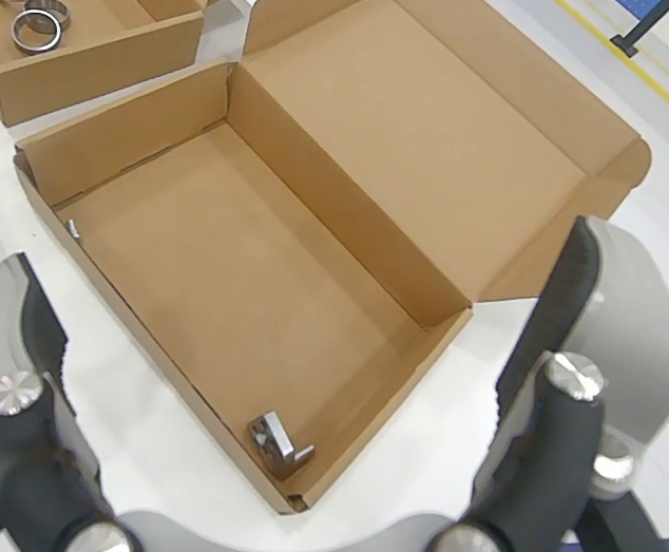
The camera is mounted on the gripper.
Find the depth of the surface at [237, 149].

It's 49.2 centimetres away.

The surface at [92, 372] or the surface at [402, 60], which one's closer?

Going with the surface at [92, 372].

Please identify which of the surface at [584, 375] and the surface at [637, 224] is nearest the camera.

I'd say the surface at [584, 375].

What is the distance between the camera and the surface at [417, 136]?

Somewhere near 48.1 centimetres.

